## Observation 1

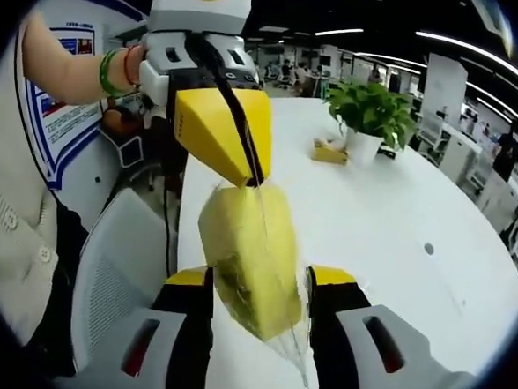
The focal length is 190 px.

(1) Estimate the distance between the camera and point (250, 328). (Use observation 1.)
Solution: 79 mm
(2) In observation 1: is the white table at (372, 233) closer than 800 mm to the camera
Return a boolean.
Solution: true
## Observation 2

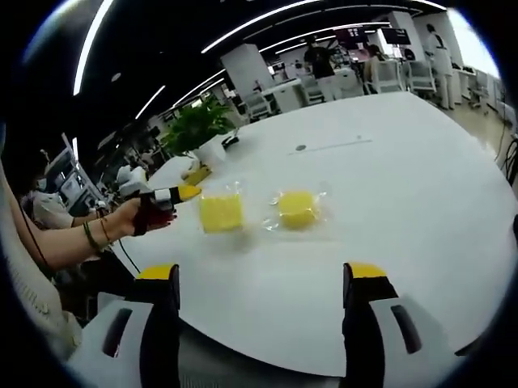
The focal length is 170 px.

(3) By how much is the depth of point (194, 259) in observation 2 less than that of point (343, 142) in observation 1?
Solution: 238 mm
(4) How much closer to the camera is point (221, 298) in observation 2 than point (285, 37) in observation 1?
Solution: 3817 mm
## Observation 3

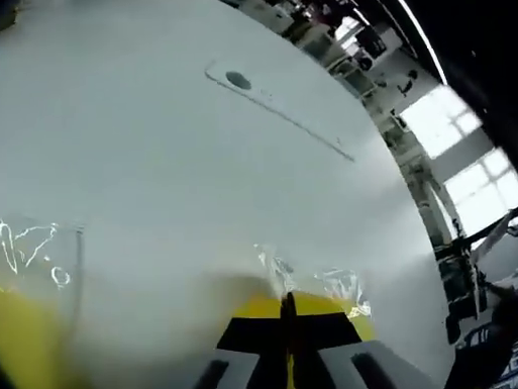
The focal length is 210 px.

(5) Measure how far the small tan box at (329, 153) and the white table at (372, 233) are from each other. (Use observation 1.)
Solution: 337 mm
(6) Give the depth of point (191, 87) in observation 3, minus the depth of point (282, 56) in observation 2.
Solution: -4216 mm
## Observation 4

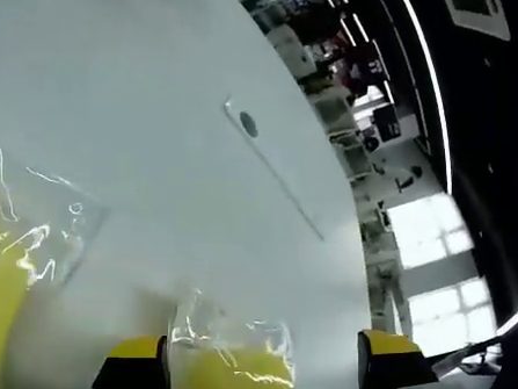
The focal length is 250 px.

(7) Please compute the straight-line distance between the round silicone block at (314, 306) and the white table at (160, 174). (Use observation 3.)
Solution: 124 mm
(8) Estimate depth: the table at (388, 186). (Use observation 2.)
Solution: 294 mm
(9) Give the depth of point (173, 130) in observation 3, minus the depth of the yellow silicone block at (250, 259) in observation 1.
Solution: 82 mm
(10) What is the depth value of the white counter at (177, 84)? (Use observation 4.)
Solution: 226 mm
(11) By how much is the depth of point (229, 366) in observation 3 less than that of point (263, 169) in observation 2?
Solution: 538 mm
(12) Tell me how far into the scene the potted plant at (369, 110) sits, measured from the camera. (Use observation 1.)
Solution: 471 mm
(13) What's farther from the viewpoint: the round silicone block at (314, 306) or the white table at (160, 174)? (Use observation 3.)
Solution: the white table
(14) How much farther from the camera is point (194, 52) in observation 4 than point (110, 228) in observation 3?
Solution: 177 mm
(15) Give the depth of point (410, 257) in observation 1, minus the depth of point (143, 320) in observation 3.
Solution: 237 mm
